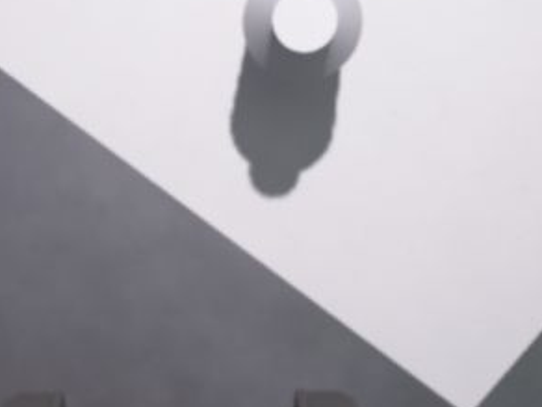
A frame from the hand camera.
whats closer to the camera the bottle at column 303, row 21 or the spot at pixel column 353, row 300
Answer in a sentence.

Between the bottle at column 303, row 21 and the spot at pixel column 353, row 300, the lens is nearest to the bottle at column 303, row 21.

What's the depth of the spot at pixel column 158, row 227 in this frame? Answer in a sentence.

The range from the camera to the spot at pixel column 158, row 227 is 50.8 cm.

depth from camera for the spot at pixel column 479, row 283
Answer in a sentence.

The scene depth at the spot at pixel column 479, row 283 is 51.3 cm.

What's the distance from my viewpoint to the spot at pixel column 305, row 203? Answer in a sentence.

The spot at pixel column 305, row 203 lies at roughly 50.3 cm from the camera.

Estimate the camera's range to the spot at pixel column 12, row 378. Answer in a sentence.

The spot at pixel column 12, row 378 has a depth from the camera of 53.3 cm.

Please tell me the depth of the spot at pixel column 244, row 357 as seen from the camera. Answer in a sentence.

The spot at pixel column 244, row 357 lies at roughly 52.7 cm from the camera.

